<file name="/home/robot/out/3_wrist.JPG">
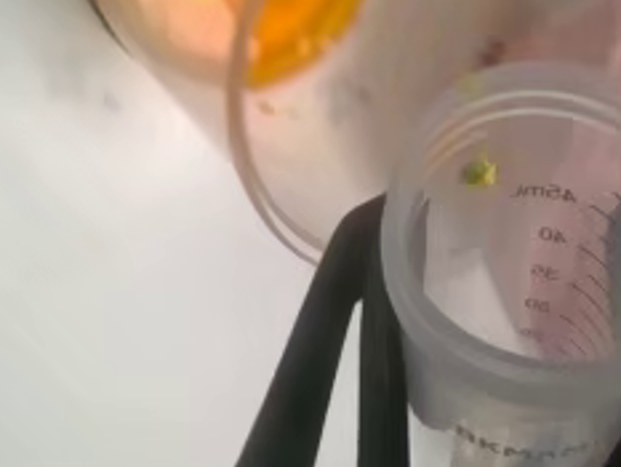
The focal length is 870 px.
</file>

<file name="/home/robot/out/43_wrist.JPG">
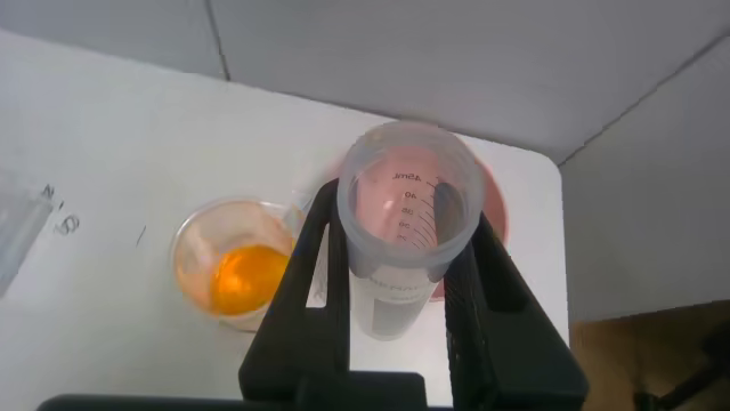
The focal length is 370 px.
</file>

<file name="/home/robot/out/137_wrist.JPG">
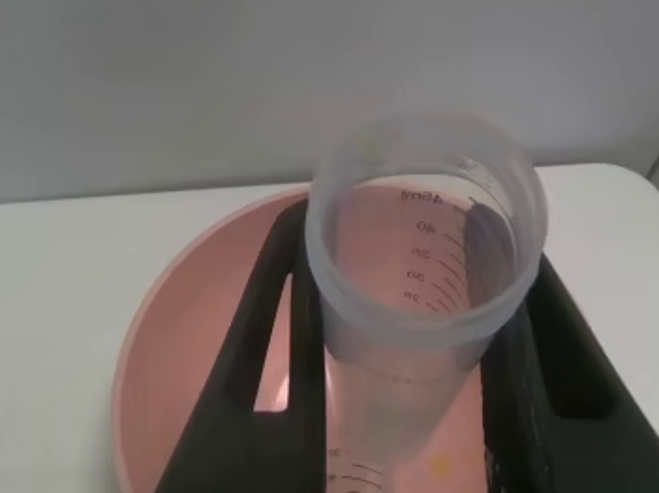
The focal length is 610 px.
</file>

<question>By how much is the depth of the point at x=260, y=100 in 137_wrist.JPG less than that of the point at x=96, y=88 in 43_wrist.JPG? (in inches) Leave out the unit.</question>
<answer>4.2</answer>
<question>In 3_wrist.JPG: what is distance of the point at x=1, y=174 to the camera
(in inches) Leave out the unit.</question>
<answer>9.1</answer>
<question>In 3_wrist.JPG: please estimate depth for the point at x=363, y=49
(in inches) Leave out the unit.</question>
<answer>10.2</answer>
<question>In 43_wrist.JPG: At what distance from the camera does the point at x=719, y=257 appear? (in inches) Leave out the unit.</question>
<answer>18.9</answer>
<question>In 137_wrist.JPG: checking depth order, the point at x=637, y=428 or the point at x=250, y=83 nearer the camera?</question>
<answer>point at x=637, y=428</answer>
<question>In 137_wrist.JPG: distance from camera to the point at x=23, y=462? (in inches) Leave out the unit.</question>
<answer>9.6</answer>
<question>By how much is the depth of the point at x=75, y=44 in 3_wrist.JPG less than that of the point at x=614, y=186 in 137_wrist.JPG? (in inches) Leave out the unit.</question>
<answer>3.7</answer>
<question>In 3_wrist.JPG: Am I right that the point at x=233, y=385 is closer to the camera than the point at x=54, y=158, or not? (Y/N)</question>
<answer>N</answer>
